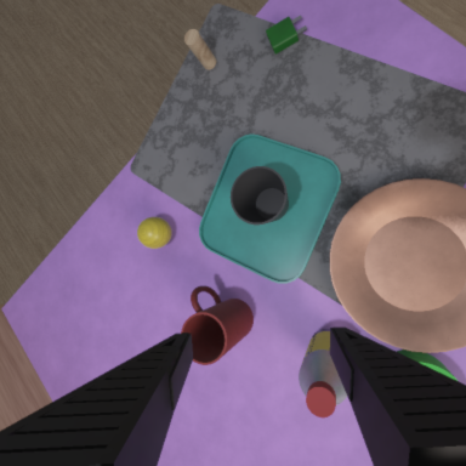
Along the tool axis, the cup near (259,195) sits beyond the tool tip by 15 inches.
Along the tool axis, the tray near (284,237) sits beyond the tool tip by 14 inches.
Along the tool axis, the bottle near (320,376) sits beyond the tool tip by 6 inches.
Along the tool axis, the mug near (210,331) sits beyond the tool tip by 12 inches.
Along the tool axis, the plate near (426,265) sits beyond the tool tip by 11 inches.
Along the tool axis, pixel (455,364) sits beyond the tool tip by 9 inches.
